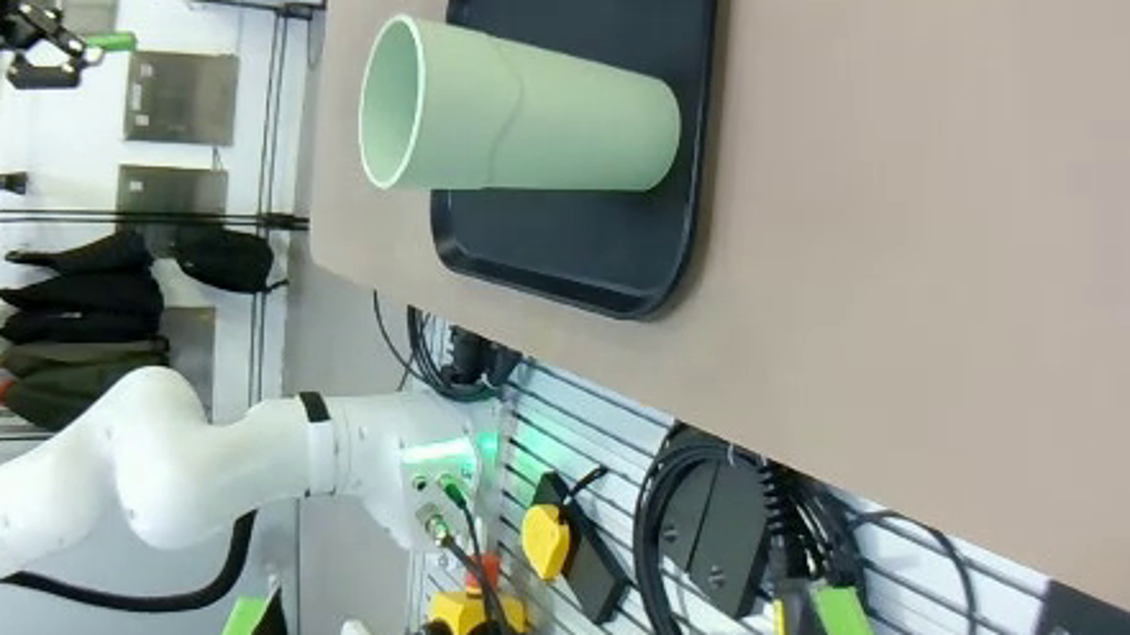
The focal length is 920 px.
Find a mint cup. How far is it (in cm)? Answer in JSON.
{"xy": [462, 108], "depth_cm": 42.0}
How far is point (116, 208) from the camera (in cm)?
383.2
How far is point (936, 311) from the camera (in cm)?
35.1
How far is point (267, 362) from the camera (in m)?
4.29
